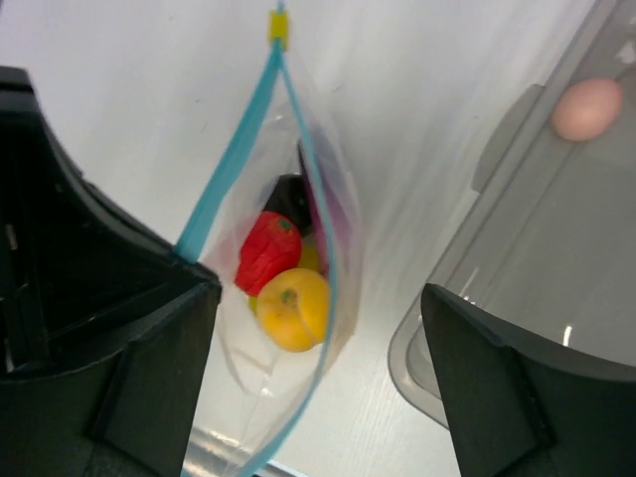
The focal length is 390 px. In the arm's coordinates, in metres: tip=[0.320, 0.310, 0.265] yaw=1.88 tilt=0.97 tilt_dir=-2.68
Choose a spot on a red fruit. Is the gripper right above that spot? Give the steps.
Red fruit: pixel (265, 250)
Where the gripper would land: (374, 280)
Error right in the picture ≈ -0.076 m
Error up in the picture ≈ 0.026 m
Picture right, in the arm's axes = (cos(yaw), sin(yaw)) = (cos(1.88), sin(1.88)) = (-0.304, 0.953)
Picture up, in the arm's axes = (-sin(yaw), cos(yaw)) = (-0.953, -0.304)
Move = error right × picture right + error up × picture up = -0.076 × (-0.304, 0.953) + 0.026 × (-0.953, -0.304) = (-0.002, -0.080) m
Goal = tip + move = (0.320, 0.310) + (-0.002, -0.080) = (0.318, 0.230) m
Distance to move = √((-0.002)² + (-0.080)²) = 0.080 m
Lined up (within 0.02 m)? 0.080 ≥ 0.02, so no
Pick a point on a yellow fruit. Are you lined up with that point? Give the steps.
Yellow fruit: pixel (291, 309)
Where the gripper would land: (374, 280)
Error right in the picture ≈ -0.052 m
Error up in the picture ≈ -0.018 m
Picture right, in the arm's axes = (cos(yaw), sin(yaw)) = (cos(1.88), sin(1.88)) = (-0.304, 0.953)
Picture up, in the arm's axes = (-sin(yaw), cos(yaw)) = (-0.953, -0.304)
Move = error right × picture right + error up × picture up = -0.052 × (-0.304, 0.953) + (-0.018) × (-0.953, -0.304) = (0.033, -0.044) m
Goal = tip + move = (0.320, 0.310) + (0.033, -0.044) = (0.353, 0.266) m
Distance to move = √(0.033² + (-0.044)²) = 0.055 m
Lined up (within 0.02 m)? 0.055 ≥ 0.02, so no
